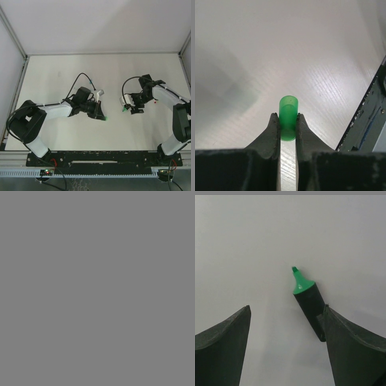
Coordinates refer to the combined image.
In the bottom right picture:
Horizontally, the thick black marker at [310, 304] is offset from the gripper to the right.
Looking through the camera, the thick black marker at [310, 304] is about 7 inches away.
